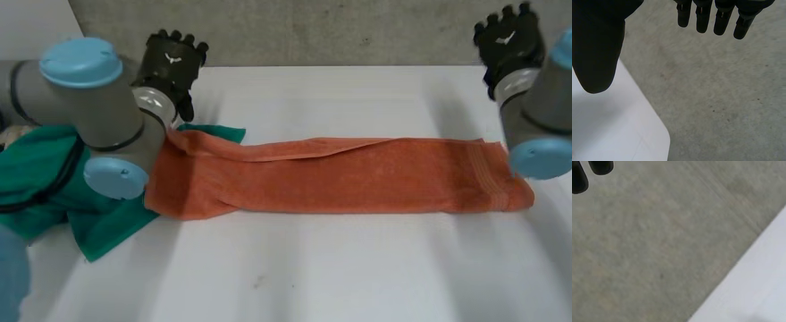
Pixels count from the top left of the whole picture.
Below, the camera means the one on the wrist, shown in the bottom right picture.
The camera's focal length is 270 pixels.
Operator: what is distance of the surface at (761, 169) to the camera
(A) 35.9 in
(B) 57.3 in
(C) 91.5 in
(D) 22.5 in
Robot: D
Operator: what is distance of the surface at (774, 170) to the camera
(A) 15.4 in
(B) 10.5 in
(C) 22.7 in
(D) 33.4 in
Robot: C
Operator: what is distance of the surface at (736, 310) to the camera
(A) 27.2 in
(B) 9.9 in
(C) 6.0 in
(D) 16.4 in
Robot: D
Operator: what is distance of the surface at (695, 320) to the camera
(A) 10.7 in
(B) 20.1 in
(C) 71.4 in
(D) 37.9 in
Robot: B
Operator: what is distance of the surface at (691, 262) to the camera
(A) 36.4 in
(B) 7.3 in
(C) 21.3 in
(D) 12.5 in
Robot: C
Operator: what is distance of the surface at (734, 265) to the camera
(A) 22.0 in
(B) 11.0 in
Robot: A
